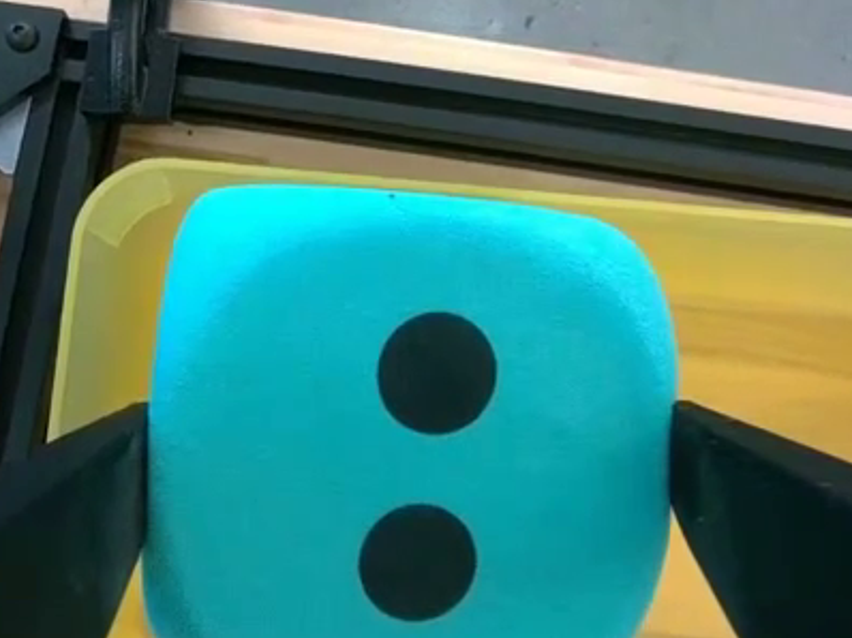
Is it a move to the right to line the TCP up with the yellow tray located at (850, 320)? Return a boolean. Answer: True
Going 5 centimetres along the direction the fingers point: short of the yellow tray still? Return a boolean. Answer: True
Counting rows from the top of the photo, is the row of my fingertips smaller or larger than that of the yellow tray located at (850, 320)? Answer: Larger
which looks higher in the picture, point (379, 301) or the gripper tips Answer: Point (379, 301)
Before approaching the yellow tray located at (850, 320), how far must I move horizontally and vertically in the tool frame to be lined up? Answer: 14.7 centimetres to the right; 2.3 centimetres down
